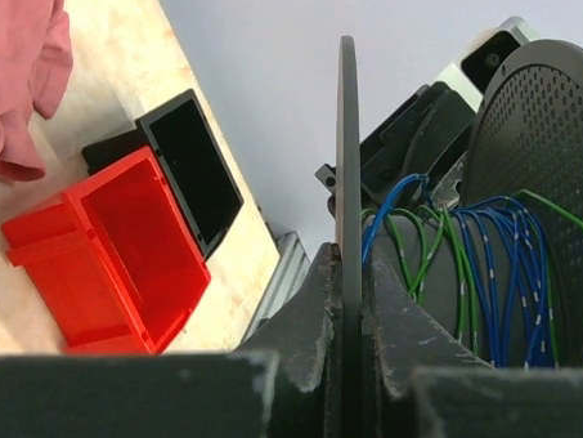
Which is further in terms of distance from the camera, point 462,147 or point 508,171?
point 462,147

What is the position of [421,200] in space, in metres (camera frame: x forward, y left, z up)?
(0.286, -0.068, 0.010)

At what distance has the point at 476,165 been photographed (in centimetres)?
22.7

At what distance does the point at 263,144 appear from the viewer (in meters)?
0.903

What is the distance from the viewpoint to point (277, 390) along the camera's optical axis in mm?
37

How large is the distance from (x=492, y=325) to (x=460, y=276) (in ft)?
0.054

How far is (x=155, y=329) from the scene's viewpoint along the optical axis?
53.5 cm

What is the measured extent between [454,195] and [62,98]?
40.1cm

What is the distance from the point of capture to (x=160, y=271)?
56.0 centimetres

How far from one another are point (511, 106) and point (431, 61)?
62.9cm

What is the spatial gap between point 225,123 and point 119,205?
1.283ft

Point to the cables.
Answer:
(501, 262)

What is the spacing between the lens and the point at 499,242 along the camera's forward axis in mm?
167

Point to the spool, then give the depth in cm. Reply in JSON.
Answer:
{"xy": [572, 197], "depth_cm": 14.7}

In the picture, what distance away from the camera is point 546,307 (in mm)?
154

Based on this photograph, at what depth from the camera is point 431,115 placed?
0.307m

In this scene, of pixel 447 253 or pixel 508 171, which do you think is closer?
pixel 447 253

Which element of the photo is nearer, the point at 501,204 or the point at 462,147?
the point at 501,204

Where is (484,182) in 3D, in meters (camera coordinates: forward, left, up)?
(0.217, -0.078, 0.015)
